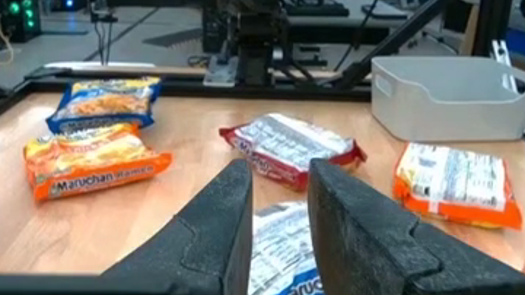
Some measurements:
<question>Would the red-and-yellow packet at pixel [83, 161] be left of centre in a horizontally flipped copy of this image?</question>
<answer>no</answer>
<question>The light grey bin at pixel [473, 110] sits toward which compass direction, east or west, if this photo was taken with the camera level and looking north?</question>
<answer>east</answer>
